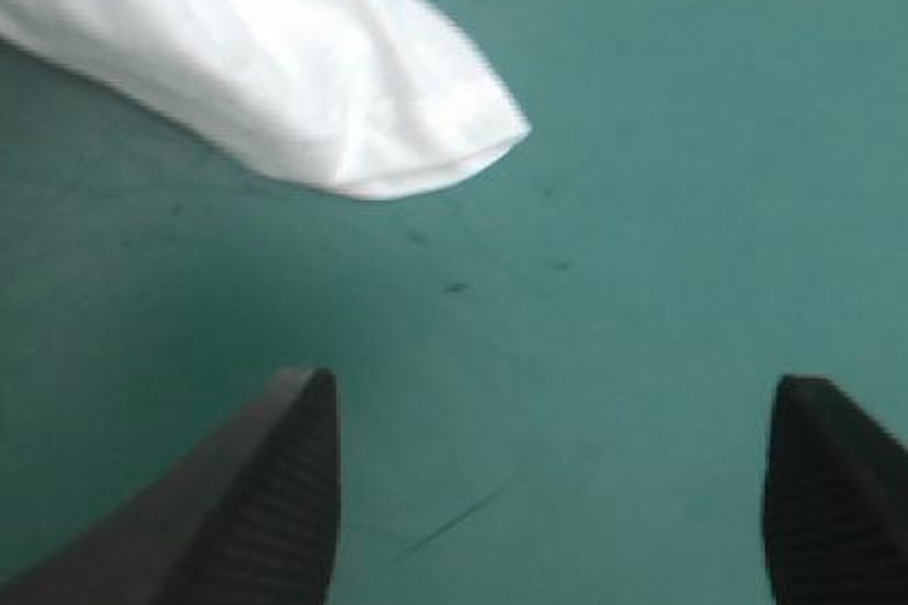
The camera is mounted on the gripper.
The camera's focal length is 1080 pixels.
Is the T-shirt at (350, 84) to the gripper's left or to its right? left
